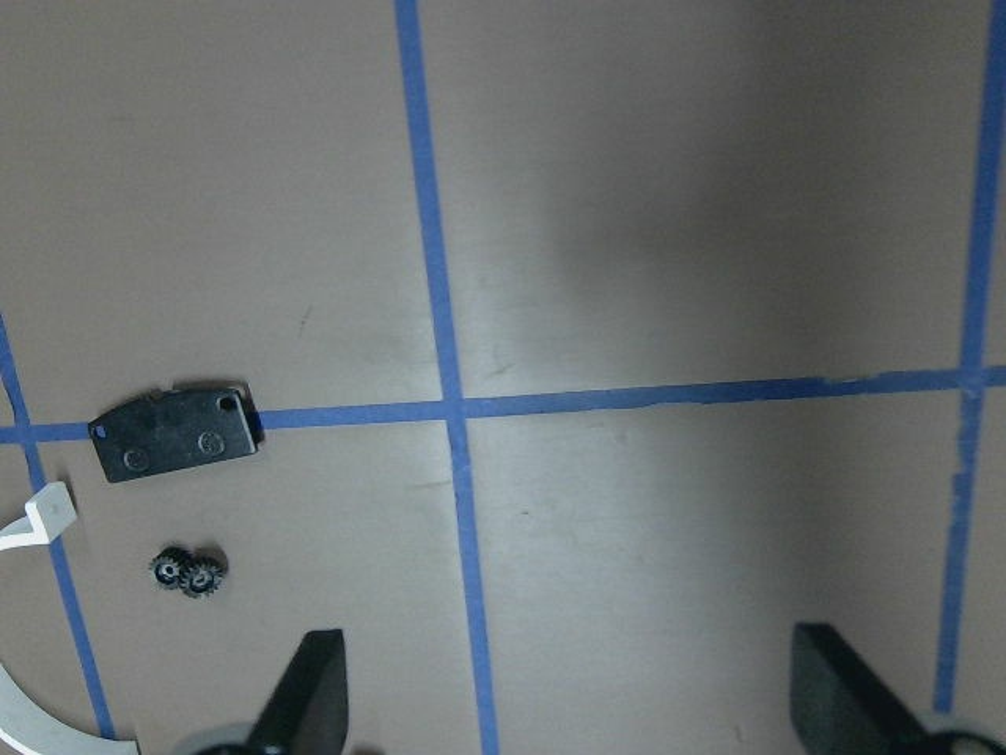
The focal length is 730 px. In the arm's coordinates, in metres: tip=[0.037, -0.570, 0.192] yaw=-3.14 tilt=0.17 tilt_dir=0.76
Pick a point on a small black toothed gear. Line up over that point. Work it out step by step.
Small black toothed gear: pixel (168, 567)
Spot straight below the gripper: (585, 404)
Error right in the picture ~ -0.228 m
Error up in the picture ~ -0.094 m
Picture right, in the arm's axes = (cos(yaw), sin(yaw)) = (cos(-3.14), sin(-3.14)) = (-1.000, -0.002)
Picture up, in the arm's axes = (-sin(yaw), cos(yaw)) = (0.002, -1.000)
Move = error right * picture right + error up * picture up = -0.228 * (-1.000, -0.002) + (-0.094) * (0.002, -1.000) = (0.228, 0.094) m
Goal = tip + move = (0.037, -0.570) + (0.228, 0.094) = (0.265, -0.476) m
Length of the move = sqrt(0.228**2 + 0.094**2) = 0.247 m
Already lined up (within 0.02 m)? 0.247 >= 0.02, so no
